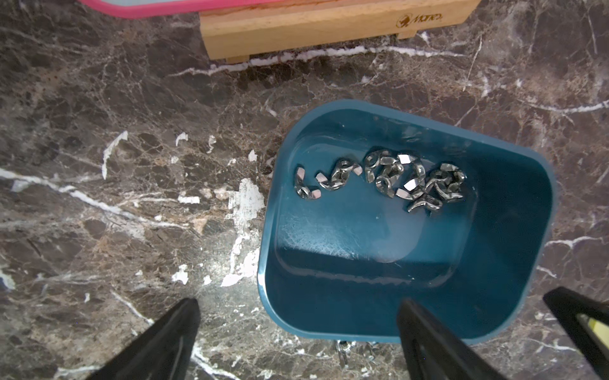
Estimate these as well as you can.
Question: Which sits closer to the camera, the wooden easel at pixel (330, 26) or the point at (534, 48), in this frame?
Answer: The wooden easel at pixel (330, 26).

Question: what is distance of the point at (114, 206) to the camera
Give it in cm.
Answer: Around 18.2 cm.

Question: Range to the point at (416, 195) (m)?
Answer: Around 0.218 m.

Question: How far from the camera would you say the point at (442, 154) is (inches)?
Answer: Around 8.3 in.

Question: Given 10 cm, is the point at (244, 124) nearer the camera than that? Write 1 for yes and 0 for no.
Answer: 0

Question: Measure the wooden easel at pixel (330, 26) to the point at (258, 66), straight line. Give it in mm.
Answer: Around 72 mm.

